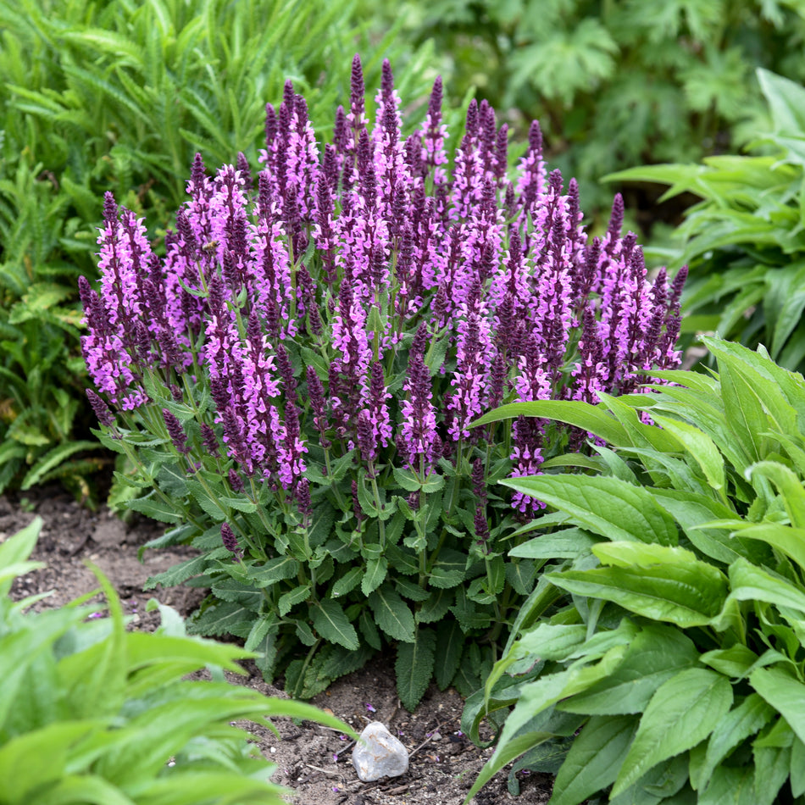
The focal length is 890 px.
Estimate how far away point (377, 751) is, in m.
2.695
